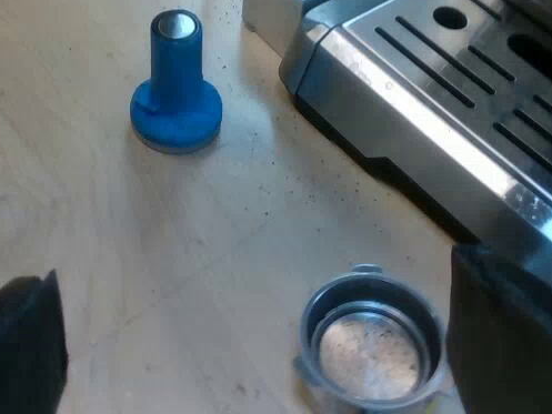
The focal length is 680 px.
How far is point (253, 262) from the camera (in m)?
0.334
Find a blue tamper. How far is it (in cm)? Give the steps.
Position in the image: (176, 108)
Endpoints: (176, 10), (176, 152)
Size in the image = 152 - 10 = 142 px
Physical size ~ 7.6 cm
Depth = focal length * physical size / size in the image = 680 * 7.6 / 142 = 36.4 cm
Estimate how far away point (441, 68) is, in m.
0.348
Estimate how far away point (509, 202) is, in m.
0.306
